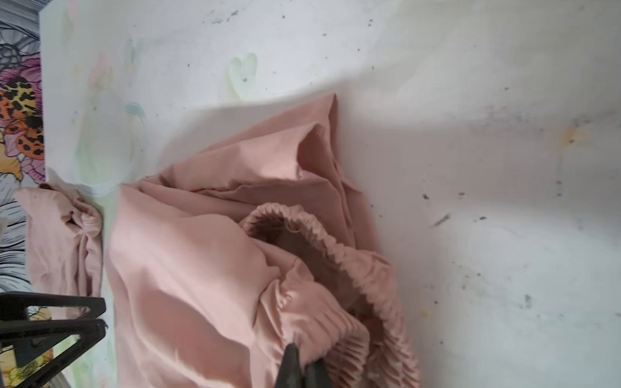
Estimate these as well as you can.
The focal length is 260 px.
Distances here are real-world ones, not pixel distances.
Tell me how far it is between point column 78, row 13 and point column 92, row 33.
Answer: Close to 2.6 in.
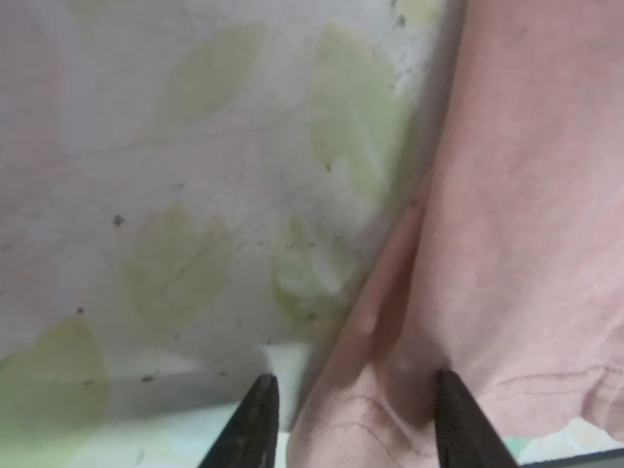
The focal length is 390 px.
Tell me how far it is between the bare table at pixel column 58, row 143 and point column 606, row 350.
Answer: Close to 6.0 in.
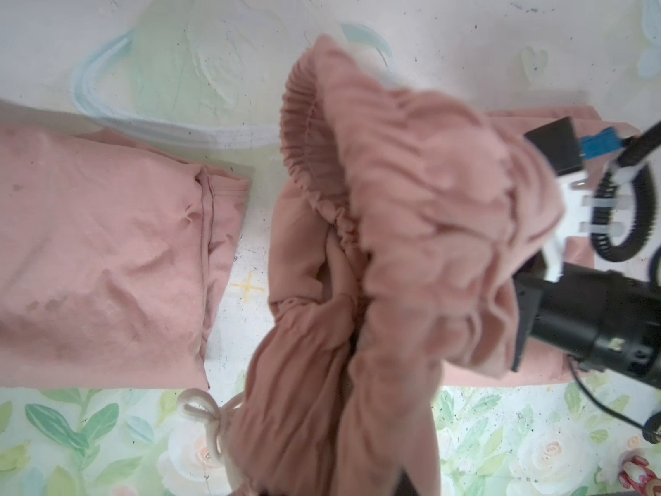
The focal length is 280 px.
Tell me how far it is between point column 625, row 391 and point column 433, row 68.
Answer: Close to 20.0 in.
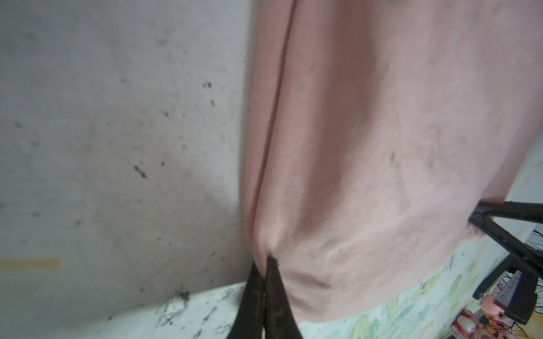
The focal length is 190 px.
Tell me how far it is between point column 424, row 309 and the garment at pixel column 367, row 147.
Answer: Close to 12.7 in.
